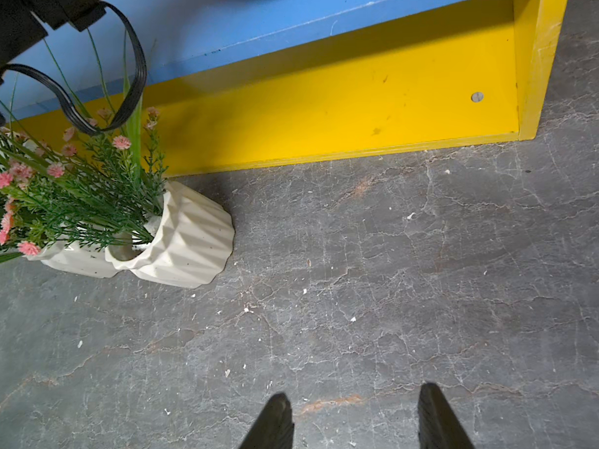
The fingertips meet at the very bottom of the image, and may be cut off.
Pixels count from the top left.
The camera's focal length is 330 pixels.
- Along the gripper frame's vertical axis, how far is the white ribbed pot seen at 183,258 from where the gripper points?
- 0.066 metres down
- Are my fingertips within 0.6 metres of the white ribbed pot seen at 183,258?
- Yes
